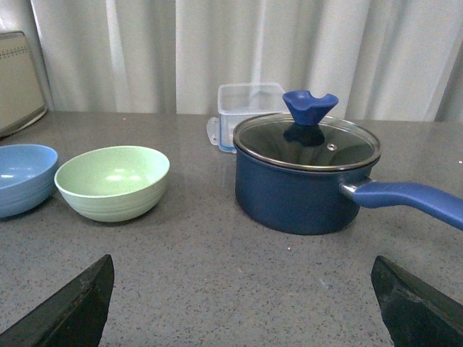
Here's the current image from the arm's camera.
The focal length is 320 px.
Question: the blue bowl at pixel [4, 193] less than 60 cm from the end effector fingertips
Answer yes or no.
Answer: yes

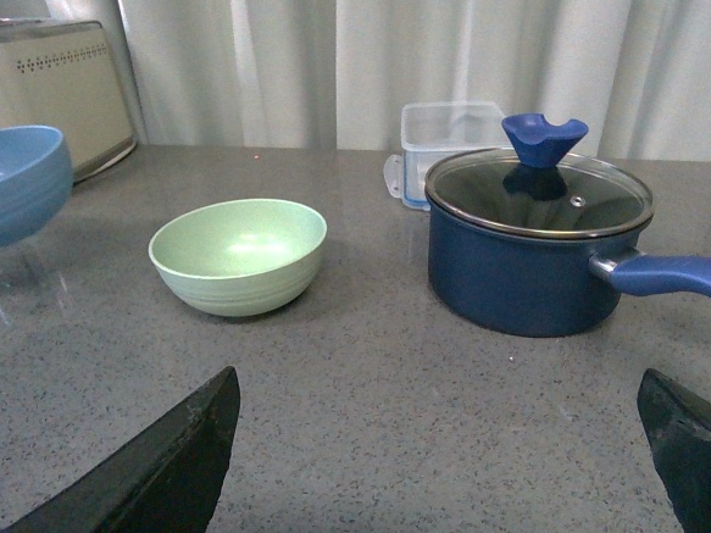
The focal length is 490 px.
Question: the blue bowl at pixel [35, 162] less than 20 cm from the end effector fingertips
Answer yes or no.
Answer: no

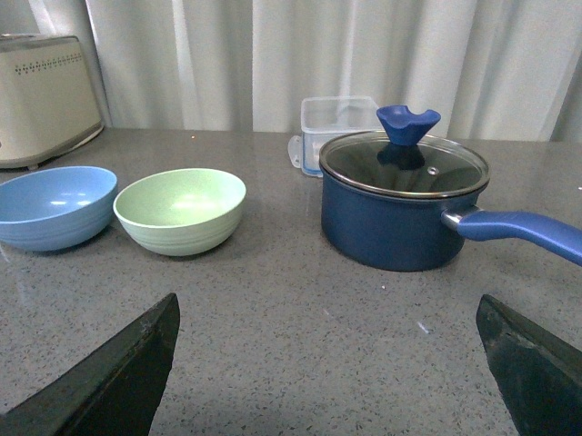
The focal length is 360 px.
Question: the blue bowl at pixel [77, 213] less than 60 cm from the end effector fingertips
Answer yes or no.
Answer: yes

